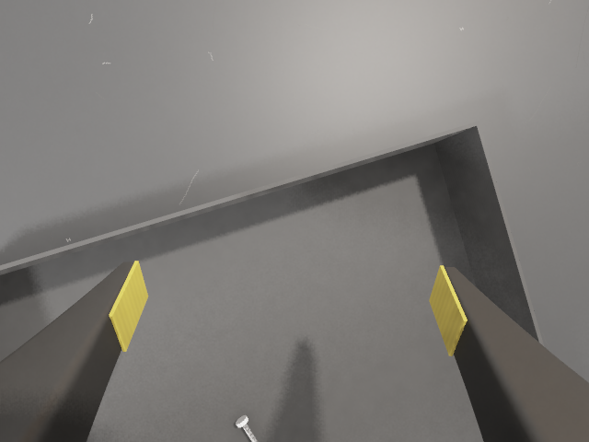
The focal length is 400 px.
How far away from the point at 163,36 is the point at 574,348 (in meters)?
0.319

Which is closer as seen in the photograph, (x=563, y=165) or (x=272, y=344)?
(x=272, y=344)

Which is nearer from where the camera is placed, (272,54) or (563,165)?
(272,54)

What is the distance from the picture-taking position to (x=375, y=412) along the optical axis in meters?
0.241

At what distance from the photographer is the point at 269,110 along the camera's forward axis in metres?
0.235

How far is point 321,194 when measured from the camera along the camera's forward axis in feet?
0.775

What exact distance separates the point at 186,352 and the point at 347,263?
105 mm

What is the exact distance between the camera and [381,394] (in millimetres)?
241

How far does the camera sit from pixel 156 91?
22.7 centimetres

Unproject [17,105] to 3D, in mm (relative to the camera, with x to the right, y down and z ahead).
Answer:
(-150, -63, 218)

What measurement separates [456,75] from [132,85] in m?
0.195

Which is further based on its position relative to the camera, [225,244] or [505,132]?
[505,132]

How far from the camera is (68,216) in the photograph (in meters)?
0.221

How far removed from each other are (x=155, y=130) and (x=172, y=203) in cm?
4.3

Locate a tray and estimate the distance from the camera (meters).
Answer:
(295, 302), 0.234 meters

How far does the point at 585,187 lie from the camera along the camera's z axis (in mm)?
261

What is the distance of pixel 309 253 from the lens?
0.235 metres

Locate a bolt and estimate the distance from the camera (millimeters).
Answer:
(246, 427), 226 millimeters

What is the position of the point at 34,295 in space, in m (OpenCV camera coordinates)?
(-0.140, 0.040, 0.217)
